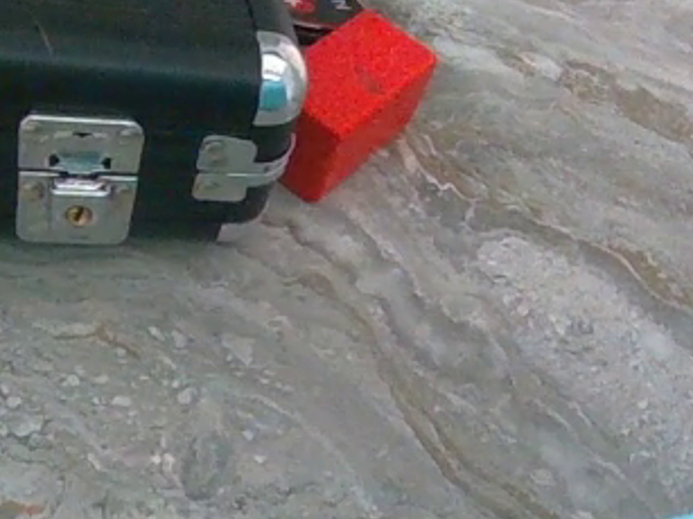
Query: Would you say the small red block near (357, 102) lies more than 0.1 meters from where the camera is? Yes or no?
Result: yes
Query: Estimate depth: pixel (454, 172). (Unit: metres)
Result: about 0.307 meters
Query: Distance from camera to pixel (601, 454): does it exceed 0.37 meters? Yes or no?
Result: no
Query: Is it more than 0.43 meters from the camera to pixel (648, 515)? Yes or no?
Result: no
